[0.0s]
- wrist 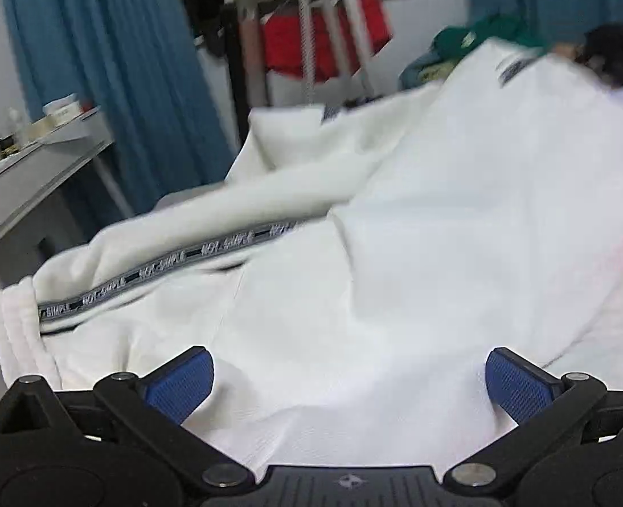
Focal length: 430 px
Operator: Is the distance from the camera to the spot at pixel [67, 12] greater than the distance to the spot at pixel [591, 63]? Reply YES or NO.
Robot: YES
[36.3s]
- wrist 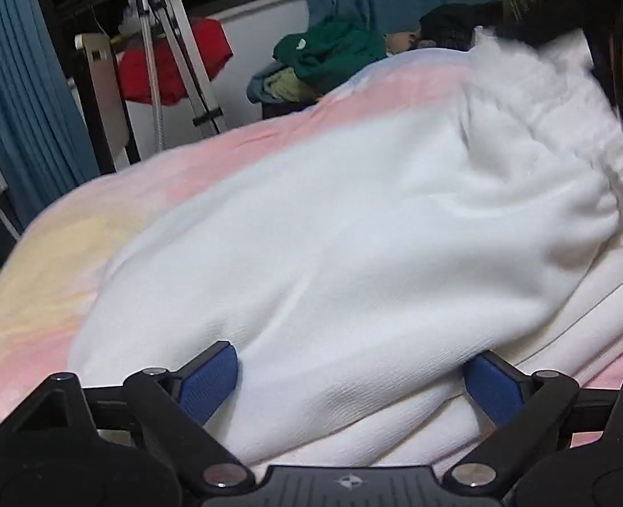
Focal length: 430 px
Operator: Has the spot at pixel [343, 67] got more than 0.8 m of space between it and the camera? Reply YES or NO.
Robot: YES
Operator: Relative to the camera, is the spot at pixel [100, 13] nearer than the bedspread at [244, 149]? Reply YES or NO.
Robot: NO
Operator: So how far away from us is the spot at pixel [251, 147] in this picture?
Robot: 0.56 m.
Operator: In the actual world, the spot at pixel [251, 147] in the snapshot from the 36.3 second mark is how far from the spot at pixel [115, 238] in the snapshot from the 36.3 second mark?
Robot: About 0.22 m.
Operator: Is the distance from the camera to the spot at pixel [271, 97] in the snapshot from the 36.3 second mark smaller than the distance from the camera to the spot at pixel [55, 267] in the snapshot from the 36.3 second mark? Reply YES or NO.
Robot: NO
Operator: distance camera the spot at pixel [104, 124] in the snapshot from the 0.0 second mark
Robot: Estimated at 1.71 m.
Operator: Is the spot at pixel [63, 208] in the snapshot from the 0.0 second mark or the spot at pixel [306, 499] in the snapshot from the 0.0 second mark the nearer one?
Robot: The spot at pixel [306, 499] in the snapshot from the 0.0 second mark is in front.
